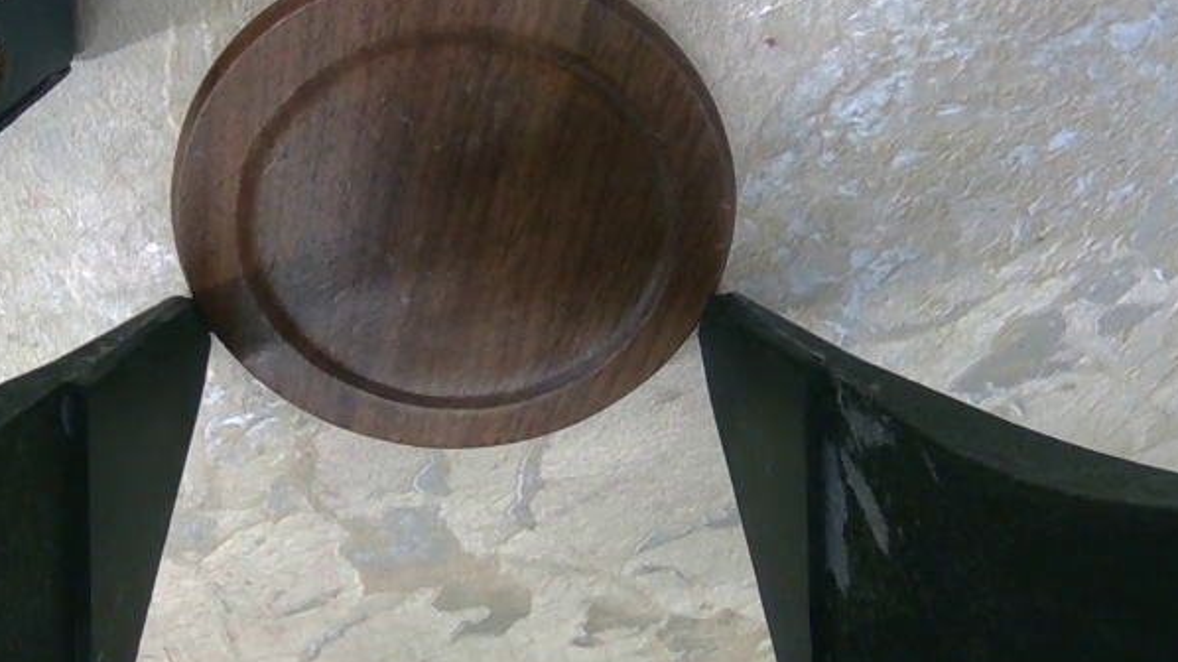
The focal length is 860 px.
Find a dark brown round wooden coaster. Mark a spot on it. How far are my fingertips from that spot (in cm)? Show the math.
Where the fingertips would meet: at (453, 310), depth ~ 15.0 cm
Dark brown round wooden coaster: at (456, 188), depth ~ 13.2 cm
Ahead = object depth - fingertip depth = 13.2 - 15.0 = -1.8 cm
Right of the fingertips ~ 0.1 cm
Down from the fingertips ~ -2.1 cm
Straight-line distance = sqrt(ahead**2 + right**2 + down**2) = sqrt((-1.8)**2 + 0.1**2 + (-2.1)**2) = 2.8 cm
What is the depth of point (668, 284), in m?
0.140
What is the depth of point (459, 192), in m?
0.132
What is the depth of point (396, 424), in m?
0.152
